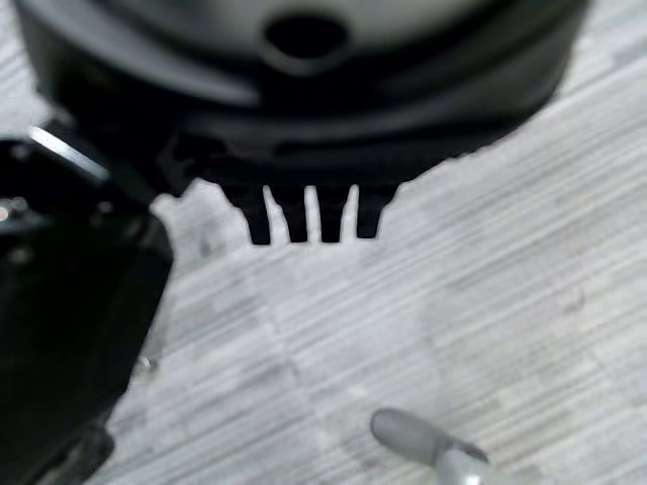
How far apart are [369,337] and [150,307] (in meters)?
0.591

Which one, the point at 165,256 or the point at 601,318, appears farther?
the point at 601,318

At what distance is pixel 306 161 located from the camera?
64 mm

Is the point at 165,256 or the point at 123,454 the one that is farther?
the point at 123,454

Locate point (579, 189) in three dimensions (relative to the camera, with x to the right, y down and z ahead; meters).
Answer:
(0.485, -0.119, 0.574)

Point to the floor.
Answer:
(484, 332)

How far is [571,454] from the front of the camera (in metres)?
0.500

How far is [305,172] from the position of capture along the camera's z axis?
7.0 cm

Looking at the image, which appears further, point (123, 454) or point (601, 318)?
point (123, 454)

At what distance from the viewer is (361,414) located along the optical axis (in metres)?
0.600

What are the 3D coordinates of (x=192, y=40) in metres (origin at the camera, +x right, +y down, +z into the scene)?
(-0.018, -0.030, 0.043)

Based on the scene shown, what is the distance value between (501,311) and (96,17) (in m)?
0.658

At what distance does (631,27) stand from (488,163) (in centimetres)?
40.1

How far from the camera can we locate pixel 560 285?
0.553 metres

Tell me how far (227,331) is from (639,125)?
933 mm

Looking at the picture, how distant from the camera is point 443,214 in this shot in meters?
0.631

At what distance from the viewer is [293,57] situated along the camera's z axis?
0.146 ft

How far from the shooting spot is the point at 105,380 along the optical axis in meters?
0.066
